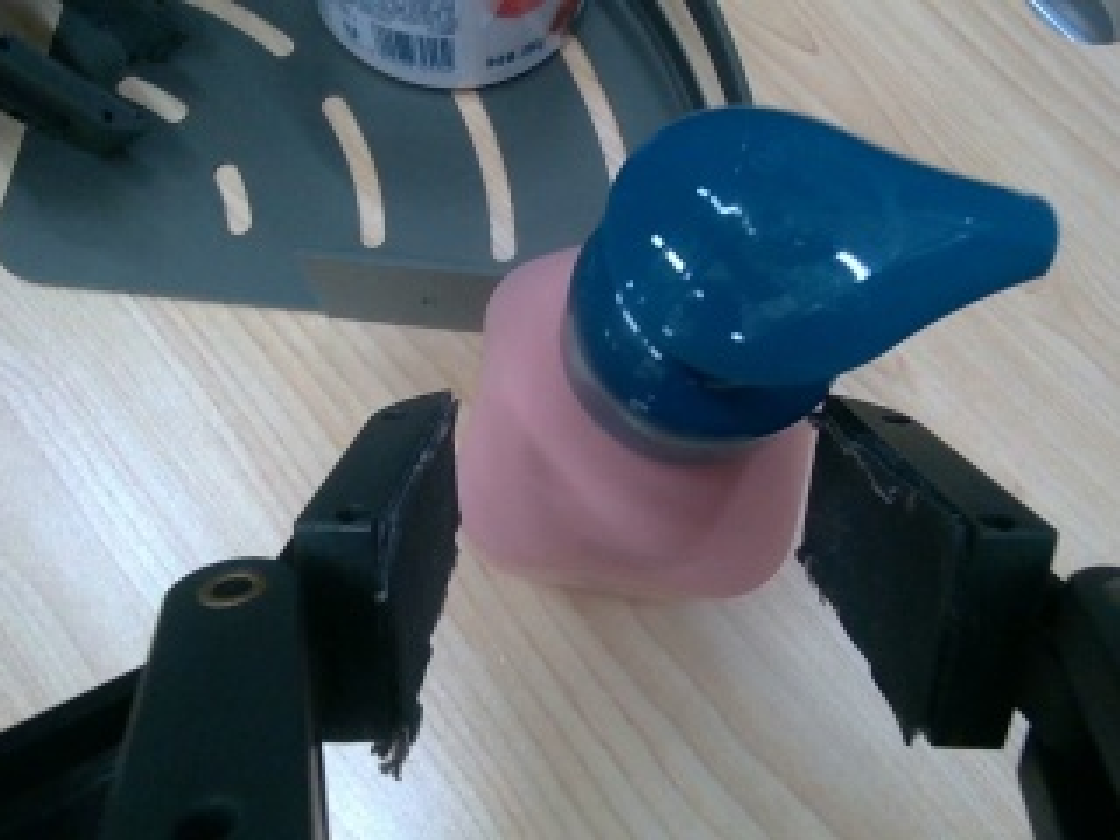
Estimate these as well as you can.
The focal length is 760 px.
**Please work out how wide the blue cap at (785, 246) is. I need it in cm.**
Approximately 3.3 centimeters.

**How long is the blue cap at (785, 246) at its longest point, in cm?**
Approximately 4.7 centimeters.

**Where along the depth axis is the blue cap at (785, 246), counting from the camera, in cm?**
Approximately 8.3 centimeters.

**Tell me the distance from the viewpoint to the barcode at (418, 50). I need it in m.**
Approximately 0.228 meters.

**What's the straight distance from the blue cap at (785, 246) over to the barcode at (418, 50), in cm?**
Approximately 18.4 centimeters.

